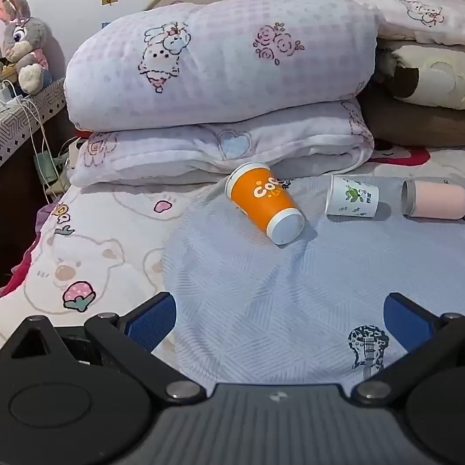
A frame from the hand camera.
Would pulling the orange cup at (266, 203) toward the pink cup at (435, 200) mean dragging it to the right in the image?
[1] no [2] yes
[2] yes
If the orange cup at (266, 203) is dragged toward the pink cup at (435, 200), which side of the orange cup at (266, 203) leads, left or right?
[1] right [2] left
[1] right
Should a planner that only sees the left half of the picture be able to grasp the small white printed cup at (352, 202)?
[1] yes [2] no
[2] no
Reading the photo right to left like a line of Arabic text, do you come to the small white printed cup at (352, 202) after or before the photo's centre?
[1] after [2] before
[2] before
